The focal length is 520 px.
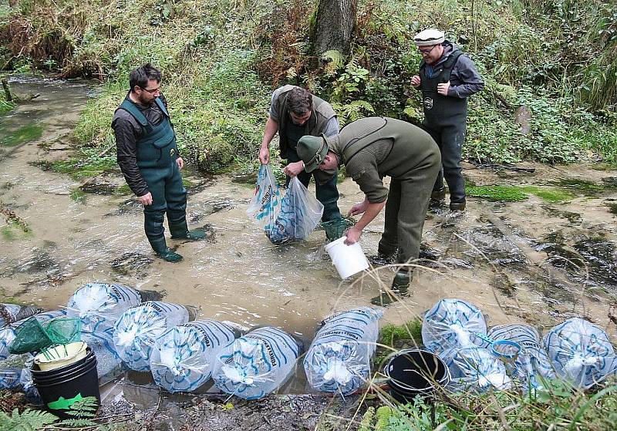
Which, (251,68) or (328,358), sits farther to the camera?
(251,68)

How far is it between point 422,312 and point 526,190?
3.02 m

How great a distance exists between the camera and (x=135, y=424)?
3051 millimetres

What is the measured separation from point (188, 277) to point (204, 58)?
688 centimetres

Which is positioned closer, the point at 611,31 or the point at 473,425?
the point at 473,425

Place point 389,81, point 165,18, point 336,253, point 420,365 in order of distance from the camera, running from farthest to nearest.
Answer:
point 165,18 → point 389,81 → point 336,253 → point 420,365

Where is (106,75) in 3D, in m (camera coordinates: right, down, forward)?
(-4.52, -3.13, 11.62)

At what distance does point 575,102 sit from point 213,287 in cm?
725

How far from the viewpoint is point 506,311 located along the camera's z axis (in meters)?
3.93

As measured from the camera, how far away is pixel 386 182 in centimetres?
666

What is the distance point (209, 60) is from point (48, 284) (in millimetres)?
6807

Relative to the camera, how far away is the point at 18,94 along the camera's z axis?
11.1m

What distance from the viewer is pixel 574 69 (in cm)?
926

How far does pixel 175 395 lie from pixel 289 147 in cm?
246

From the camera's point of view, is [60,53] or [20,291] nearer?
[20,291]

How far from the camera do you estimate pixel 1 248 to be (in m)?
5.19

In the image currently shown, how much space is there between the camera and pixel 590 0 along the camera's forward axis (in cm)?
1002

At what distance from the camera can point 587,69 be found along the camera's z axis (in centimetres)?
890

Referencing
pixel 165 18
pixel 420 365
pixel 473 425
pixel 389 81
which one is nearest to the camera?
pixel 473 425

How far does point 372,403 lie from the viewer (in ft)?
10.2

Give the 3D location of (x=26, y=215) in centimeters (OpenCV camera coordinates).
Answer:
(-321, 0, 590)

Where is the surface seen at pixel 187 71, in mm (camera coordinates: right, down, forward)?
(-2377, -2841, 10203)

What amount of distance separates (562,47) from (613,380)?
9.00 metres
